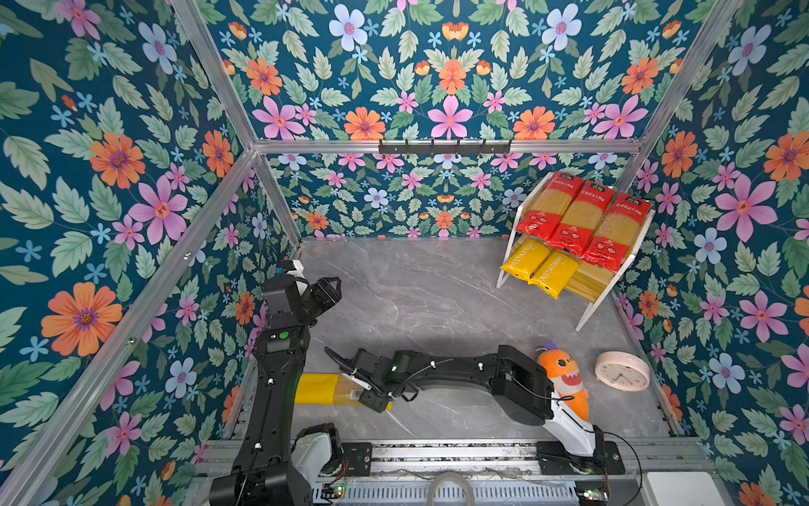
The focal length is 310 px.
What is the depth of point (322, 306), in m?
0.704
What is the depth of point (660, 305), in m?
0.913
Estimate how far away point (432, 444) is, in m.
0.788
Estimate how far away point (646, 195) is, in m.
0.958
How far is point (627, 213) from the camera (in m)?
0.792
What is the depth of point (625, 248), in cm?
72.5
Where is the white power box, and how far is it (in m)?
(675, 488), 1.243 m
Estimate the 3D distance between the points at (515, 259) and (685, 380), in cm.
55.0
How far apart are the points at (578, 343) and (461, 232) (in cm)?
58.2
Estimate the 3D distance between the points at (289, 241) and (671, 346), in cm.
134.9
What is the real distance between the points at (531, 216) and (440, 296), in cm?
42.4
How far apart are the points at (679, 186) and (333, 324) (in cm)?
108.1
